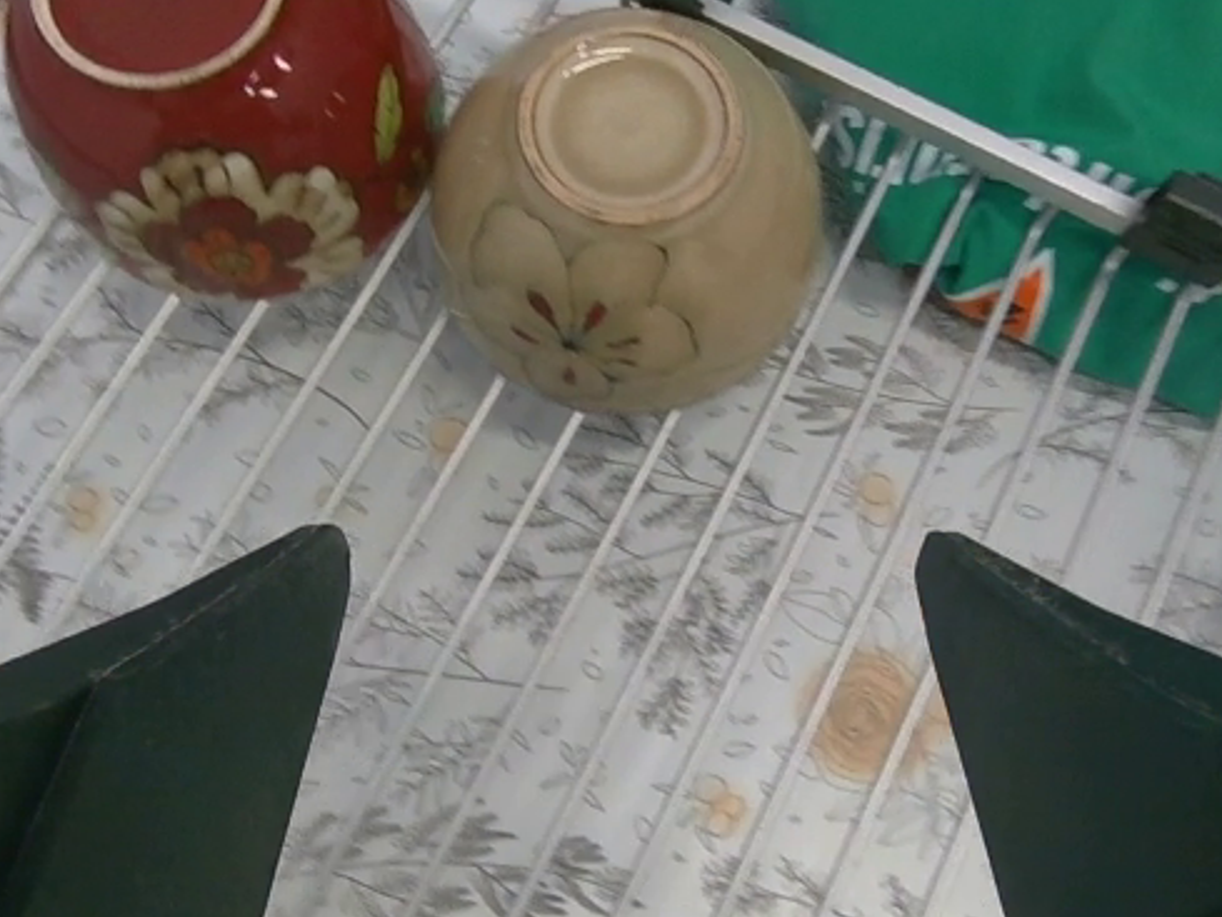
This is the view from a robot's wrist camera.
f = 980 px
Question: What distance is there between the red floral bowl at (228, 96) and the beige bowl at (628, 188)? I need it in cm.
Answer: 9.5

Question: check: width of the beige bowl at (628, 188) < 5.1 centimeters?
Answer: no

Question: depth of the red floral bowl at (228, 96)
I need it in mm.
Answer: 225

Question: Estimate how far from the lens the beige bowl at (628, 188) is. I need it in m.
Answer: 0.226

